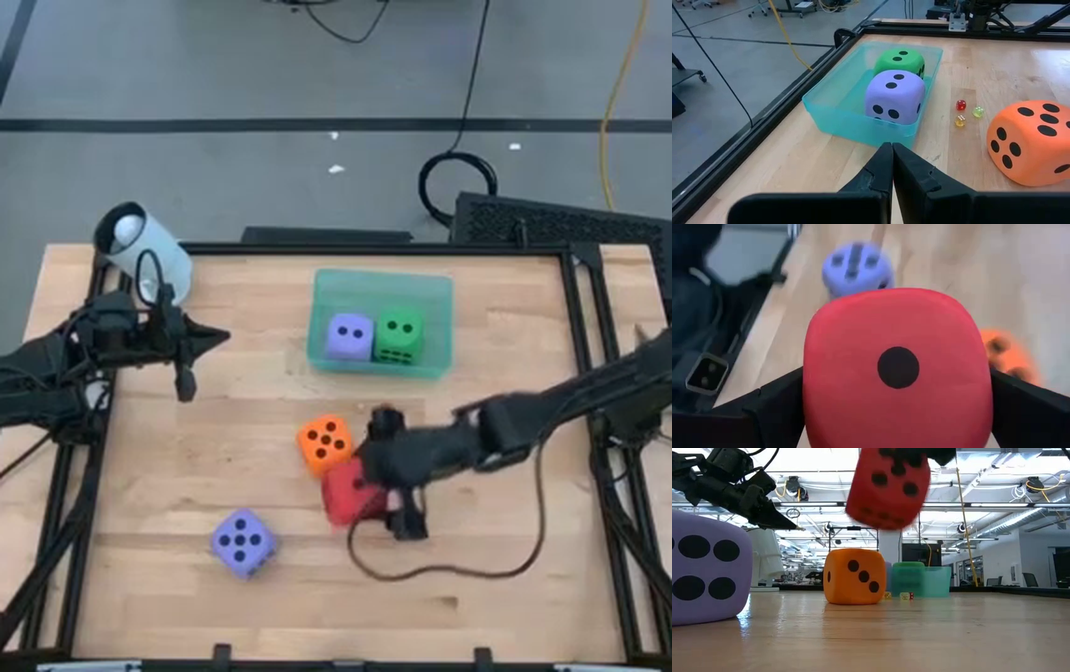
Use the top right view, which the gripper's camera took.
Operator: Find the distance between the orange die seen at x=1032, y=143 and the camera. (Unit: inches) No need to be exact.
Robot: 8in
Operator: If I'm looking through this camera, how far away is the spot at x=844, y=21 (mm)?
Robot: 3452mm
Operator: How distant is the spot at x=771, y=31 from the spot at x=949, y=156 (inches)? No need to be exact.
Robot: 150in
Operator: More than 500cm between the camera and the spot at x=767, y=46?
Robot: no
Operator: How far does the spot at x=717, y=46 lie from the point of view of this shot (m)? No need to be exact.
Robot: 2.99m
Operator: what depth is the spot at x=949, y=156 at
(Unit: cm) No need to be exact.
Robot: 29cm
